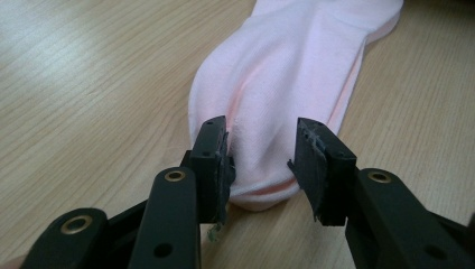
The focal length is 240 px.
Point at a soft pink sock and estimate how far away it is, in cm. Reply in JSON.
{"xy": [276, 76], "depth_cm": 10.9}
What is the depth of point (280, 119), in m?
0.103
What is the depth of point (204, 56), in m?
0.146
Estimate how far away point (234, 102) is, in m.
0.103
